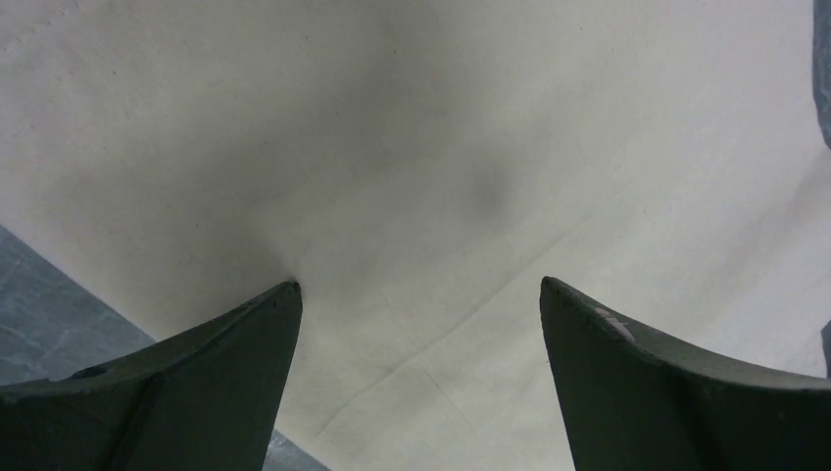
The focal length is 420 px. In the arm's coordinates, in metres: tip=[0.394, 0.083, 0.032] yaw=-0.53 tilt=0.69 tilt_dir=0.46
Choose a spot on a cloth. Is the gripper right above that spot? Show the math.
Cloth: at (414, 152)
Where the gripper would land: (393, 267)
Error right in the picture ≈ 0.008 m
Error up in the picture ≈ 0.045 m
Picture right, in the arm's axes = (cos(yaw), sin(yaw)) = (cos(-0.53), sin(-0.53)) = (0.863, -0.506)
Picture up, in the arm's axes = (-sin(yaw), cos(yaw)) = (0.506, 0.863)
Move = error right × picture right + error up × picture up = 0.008 × (0.863, -0.506) + 0.045 × (0.506, 0.863) = (0.030, 0.035) m
New position = tip + move = (0.394, 0.083) + (0.030, 0.035) = (0.424, 0.118) m
Distance to move = √(0.030² + 0.035²) = 0.046 m
Lined up (within 0.02 m)? 0.046 ≥ 0.02, so no
